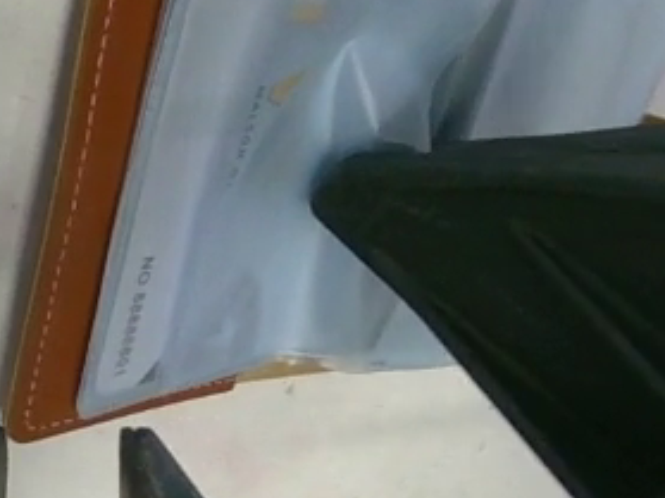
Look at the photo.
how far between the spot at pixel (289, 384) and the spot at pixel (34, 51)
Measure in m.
About 0.113 m.
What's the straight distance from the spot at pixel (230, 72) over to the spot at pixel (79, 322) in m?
About 0.050 m.
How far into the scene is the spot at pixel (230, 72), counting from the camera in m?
About 0.174 m.
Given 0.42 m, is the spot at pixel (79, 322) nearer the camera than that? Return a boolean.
True
